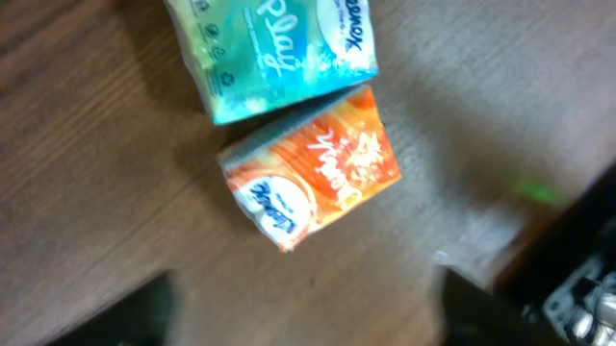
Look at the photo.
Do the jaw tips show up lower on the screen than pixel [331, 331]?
No.
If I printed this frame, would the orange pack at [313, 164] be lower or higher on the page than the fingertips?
Higher.
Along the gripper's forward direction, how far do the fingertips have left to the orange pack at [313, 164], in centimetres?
5.3 centimetres.
